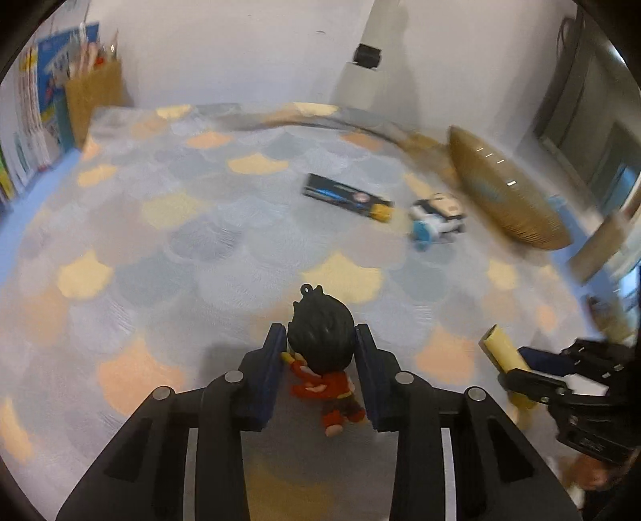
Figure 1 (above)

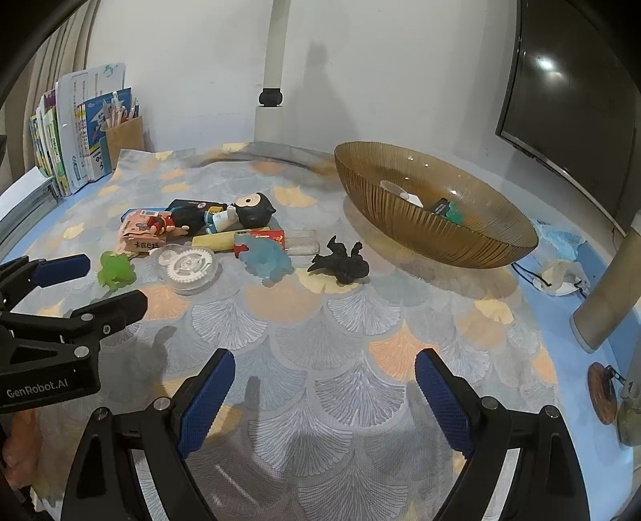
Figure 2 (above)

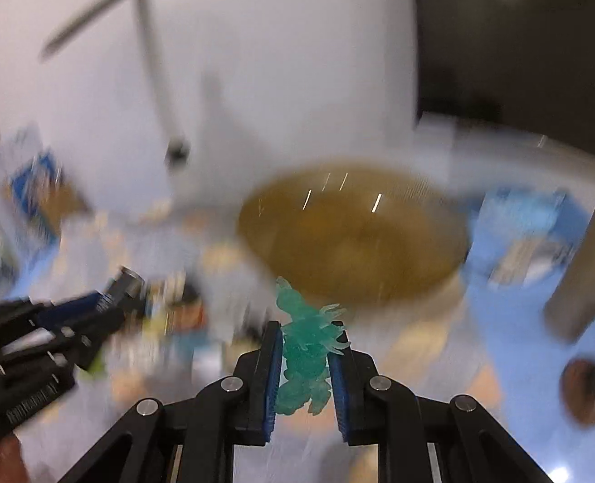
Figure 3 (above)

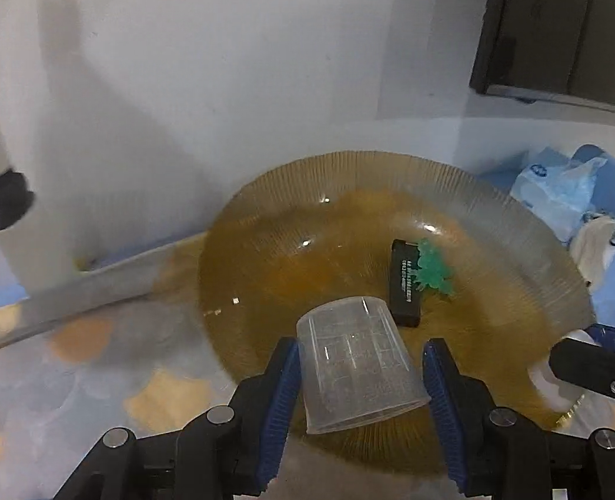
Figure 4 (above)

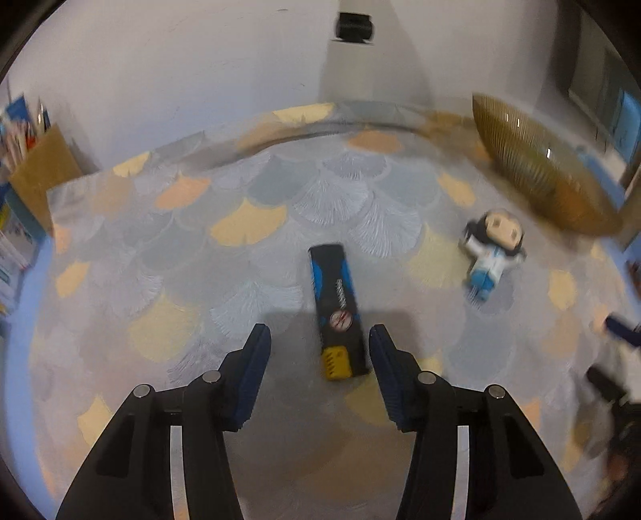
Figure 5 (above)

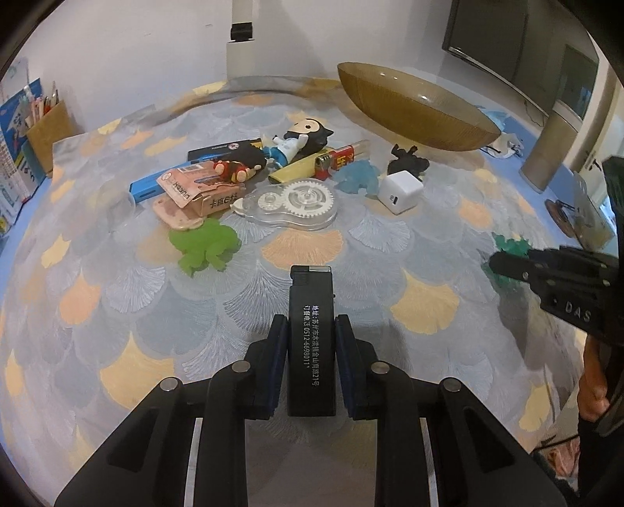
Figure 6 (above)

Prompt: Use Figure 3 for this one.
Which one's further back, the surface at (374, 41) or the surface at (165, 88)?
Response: The surface at (165, 88)

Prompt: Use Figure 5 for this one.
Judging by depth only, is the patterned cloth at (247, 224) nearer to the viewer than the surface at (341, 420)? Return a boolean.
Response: False

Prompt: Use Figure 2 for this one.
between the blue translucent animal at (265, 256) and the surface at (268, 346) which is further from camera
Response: The blue translucent animal at (265, 256)

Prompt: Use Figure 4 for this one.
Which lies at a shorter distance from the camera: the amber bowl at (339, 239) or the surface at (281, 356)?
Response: The surface at (281, 356)

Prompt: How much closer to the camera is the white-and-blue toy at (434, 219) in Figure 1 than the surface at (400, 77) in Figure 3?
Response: 147 mm

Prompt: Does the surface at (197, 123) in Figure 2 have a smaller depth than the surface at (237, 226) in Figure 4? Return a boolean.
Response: False

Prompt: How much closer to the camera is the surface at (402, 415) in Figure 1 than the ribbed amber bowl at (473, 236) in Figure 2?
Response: 94 mm

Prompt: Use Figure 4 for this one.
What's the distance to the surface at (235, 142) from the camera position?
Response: 299 mm

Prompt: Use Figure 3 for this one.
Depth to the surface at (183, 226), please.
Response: 411 mm

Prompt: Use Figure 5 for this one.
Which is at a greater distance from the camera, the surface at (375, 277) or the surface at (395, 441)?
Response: The surface at (375, 277)

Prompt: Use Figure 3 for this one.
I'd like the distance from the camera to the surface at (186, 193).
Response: 411 mm

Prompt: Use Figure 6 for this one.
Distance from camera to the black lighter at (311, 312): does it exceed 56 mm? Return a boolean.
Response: True

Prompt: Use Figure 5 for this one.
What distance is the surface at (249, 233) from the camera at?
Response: 166 mm

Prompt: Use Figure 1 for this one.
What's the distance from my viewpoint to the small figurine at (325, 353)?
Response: 100 mm

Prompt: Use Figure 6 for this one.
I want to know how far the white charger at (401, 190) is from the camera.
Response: 177 mm

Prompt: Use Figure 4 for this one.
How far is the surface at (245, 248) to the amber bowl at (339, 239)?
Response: 89 mm

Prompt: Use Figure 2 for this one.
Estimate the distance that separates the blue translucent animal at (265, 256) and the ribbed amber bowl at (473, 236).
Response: 162 mm

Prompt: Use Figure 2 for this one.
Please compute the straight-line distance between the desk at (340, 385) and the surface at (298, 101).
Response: 436 mm

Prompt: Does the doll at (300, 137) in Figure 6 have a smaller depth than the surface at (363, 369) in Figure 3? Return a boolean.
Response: False

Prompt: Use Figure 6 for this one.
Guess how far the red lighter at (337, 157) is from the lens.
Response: 204 mm

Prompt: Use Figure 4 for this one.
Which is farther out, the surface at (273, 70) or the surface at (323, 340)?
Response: The surface at (273, 70)

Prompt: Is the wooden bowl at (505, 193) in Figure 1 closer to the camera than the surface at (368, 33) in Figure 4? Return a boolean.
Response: True

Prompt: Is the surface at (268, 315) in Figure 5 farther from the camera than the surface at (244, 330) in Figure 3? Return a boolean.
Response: False

